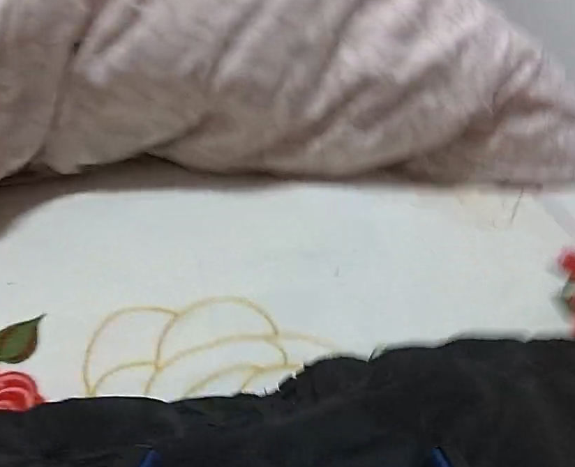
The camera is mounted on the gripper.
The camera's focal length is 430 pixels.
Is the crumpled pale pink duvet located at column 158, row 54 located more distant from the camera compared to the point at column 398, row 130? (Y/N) N
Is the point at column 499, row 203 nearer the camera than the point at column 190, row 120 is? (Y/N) N
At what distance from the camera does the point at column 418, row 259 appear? 35.9 centimetres
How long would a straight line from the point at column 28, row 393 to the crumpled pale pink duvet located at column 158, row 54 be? 27.1 centimetres
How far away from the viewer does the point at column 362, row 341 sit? 27.6 centimetres
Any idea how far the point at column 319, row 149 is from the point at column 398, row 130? 8.3 centimetres
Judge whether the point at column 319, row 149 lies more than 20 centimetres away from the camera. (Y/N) Y
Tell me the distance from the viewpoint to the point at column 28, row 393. 20.3 centimetres
